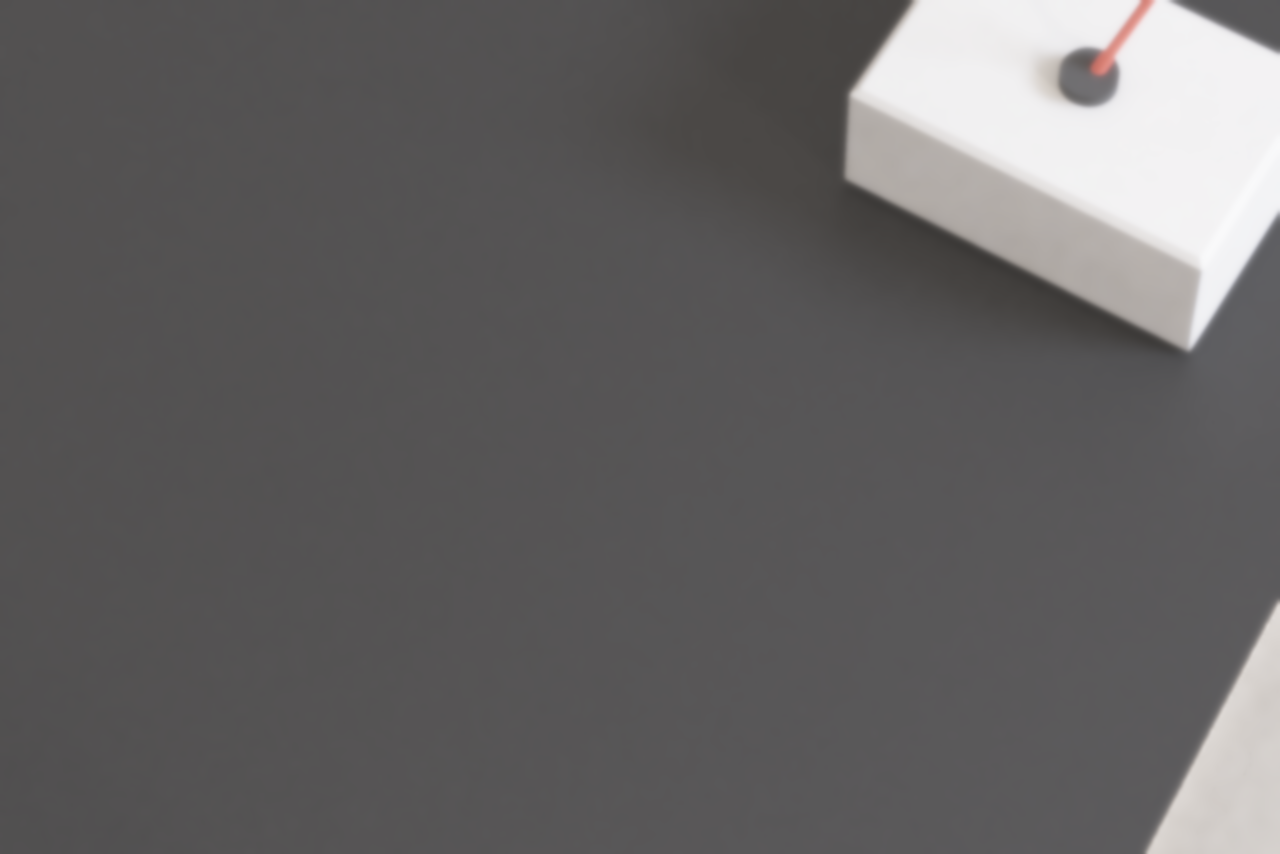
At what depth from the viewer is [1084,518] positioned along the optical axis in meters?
1.28

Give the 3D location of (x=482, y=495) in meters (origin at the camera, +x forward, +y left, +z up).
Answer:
(1.285, 0.041, -0.018)

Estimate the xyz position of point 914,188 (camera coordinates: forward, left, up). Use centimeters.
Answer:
(131.3, -7.2, 6.3)

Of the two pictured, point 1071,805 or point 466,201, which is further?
point 466,201

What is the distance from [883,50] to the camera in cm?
129.9

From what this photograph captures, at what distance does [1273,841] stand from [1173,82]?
0.62 m

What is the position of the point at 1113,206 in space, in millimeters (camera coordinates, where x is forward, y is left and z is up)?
(1274, -121, 56)

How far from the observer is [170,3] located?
136.0 centimetres

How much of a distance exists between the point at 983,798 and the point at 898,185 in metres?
0.17

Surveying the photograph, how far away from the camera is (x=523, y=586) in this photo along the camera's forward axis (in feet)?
4.17

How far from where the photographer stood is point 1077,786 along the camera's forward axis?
1.24 meters

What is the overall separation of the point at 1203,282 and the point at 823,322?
0.337ft

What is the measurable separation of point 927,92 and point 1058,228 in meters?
0.05

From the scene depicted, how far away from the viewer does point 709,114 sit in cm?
134.2

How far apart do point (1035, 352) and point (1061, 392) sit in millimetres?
14

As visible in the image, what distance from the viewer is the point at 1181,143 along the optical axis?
1283 millimetres

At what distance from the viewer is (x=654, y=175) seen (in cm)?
133.2

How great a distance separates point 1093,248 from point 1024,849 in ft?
0.53

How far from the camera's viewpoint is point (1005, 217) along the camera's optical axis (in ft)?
4.26
